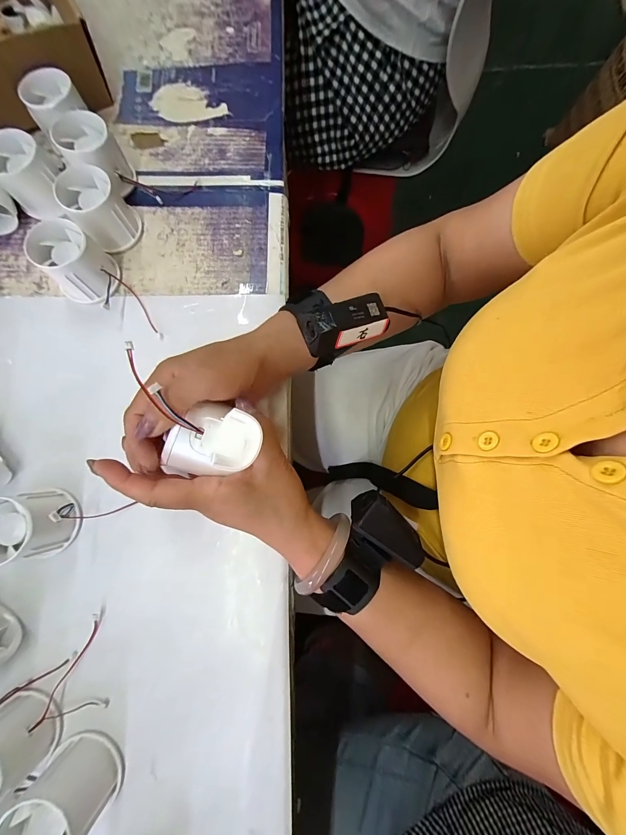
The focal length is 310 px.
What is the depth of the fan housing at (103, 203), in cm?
31.0
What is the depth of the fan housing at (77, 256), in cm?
29.7
